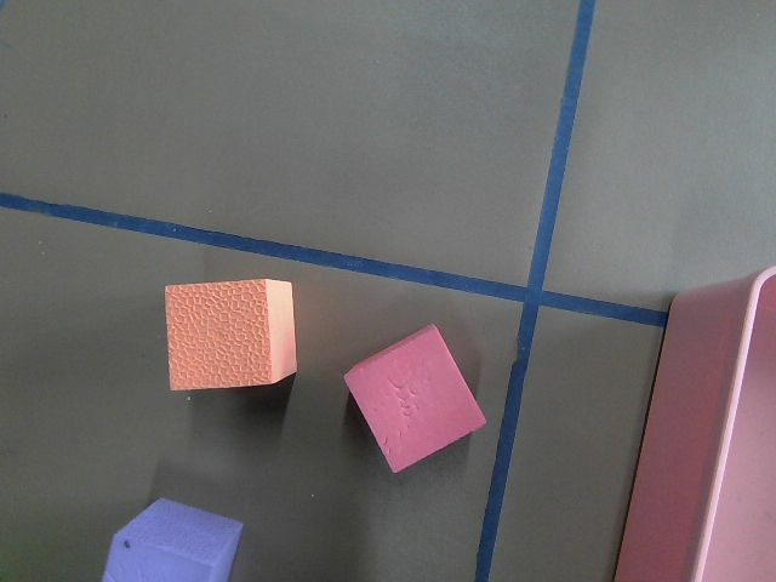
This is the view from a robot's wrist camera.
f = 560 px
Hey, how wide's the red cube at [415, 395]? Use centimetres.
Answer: About 6.0 centimeters
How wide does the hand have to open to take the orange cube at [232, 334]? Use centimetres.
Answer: About 7.8 centimeters
